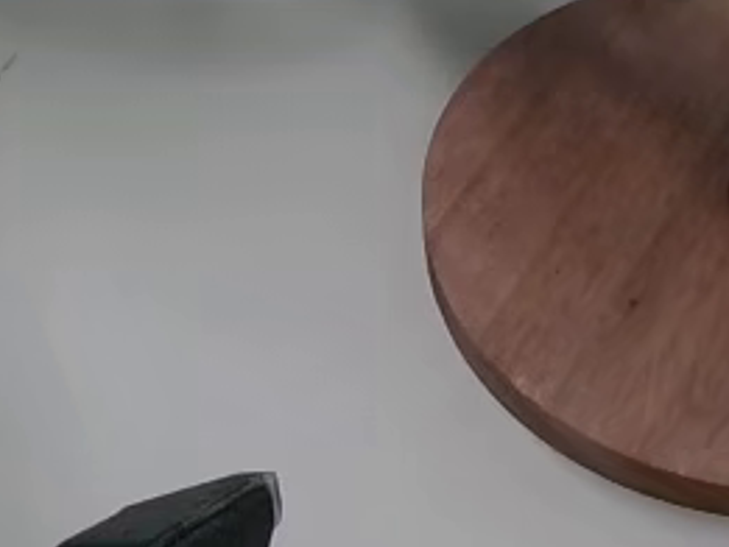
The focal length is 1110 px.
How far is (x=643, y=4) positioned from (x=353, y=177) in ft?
0.263

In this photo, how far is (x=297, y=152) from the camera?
0.259m

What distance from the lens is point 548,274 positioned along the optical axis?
0.713ft

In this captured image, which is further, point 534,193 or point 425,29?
point 425,29

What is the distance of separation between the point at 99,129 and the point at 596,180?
11.5 centimetres

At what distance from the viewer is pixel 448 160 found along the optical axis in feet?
0.778

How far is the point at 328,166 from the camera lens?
0.841 feet

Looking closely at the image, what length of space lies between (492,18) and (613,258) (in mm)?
89

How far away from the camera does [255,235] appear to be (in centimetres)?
24.6

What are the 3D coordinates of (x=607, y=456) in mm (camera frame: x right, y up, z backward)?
(44, -33, -194)

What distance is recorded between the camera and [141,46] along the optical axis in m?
0.284

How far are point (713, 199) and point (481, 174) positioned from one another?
49mm

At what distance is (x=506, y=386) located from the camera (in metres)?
0.206

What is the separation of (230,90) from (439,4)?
58 millimetres

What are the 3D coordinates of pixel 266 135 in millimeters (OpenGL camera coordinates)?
(-21, 31, -263)

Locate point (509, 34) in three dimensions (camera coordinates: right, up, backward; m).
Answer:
(0.036, 0.059, -0.278)

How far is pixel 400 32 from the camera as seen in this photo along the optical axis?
0.281m

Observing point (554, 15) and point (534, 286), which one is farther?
point (554, 15)

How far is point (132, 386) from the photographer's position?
0.224 metres

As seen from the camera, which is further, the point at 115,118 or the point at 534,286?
the point at 115,118

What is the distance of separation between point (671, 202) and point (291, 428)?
90mm
